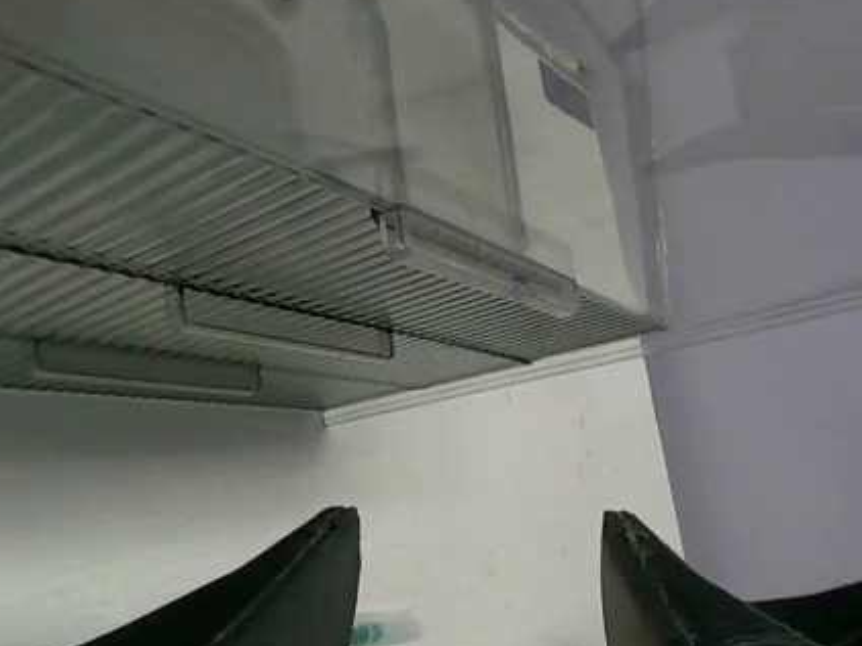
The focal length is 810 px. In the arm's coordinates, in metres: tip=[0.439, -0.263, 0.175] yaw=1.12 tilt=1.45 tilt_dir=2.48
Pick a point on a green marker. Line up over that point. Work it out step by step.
Green marker: at (387, 628)
Going straight down, the gripper lands at: (4, 616)
Gap right in the picture: about 0.165 m
Gap up in the picture: about 0.029 m
Picture right, in the arm's axes = (cos(yaw), sin(yaw)) = (cos(1.12), sin(1.12)) = (0.436, 0.900)
Picture up, in the arm's axes = (-sin(yaw), cos(yaw)) = (-0.900, 0.436)
Move = gap right * picture right + gap up * picture up = 0.165 * (0.436, 0.900) + 0.029 * (-0.900, 0.436) = (0.046, 0.161) m
Goal = tip + move = (0.439, -0.263) + (0.046, 0.161) = (0.485, -0.102) m
Distance to move = sqrt(0.046^2 + 0.161^2) = 0.167 m
Lined up to begin with (within 0.02 m)? 0.167 >= 0.02, so no
